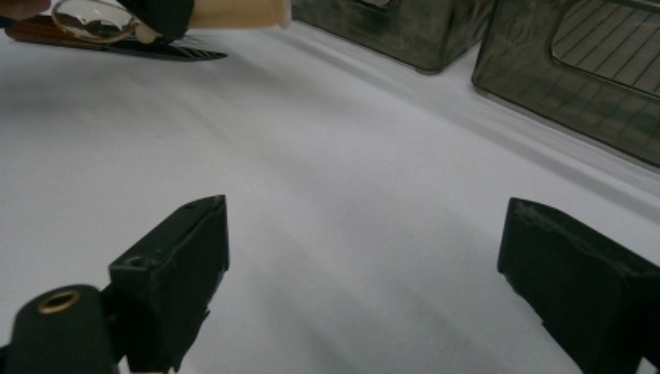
Judging by depth only, is the spot at 280,92 nearer to the viewer than the gold-rimmed bowl at 94,22? Answer: yes
Please estimate how far the spot at 210,242 lies from the gold-rimmed bowl at 94,22. Answer: Around 30.6cm, point to point.
Order the spot at 210,242 and the spot at 449,119 by distance to the camera: which is closest? Answer: The spot at 210,242 is closer to the camera.
depth of the spot at 461,275 Answer: Estimated at 13.0cm.
How far is the spot at 214,310 from where the picture was taken? Answer: Estimated at 12.8cm.
